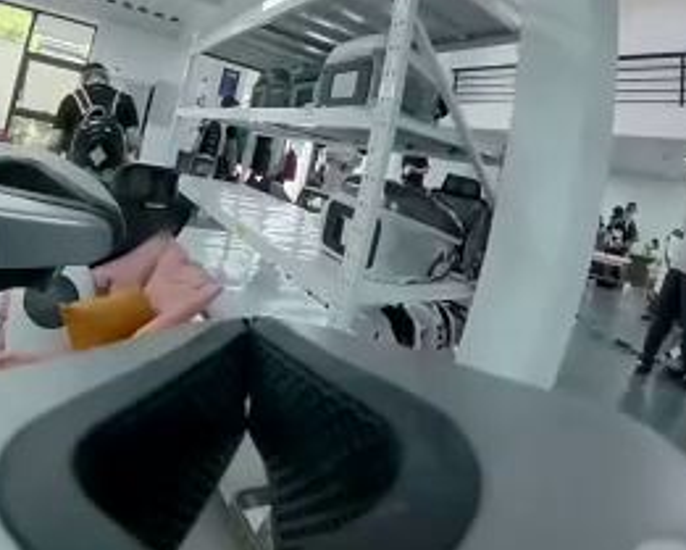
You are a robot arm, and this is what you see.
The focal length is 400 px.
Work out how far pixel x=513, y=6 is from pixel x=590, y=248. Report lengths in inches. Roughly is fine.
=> 31 inches
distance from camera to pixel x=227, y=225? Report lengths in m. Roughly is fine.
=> 1.53 meters
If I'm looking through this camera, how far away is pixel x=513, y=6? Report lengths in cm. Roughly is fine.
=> 108 centimeters
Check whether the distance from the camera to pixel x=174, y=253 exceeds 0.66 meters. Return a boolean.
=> true
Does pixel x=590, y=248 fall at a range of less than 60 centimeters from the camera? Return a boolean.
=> false
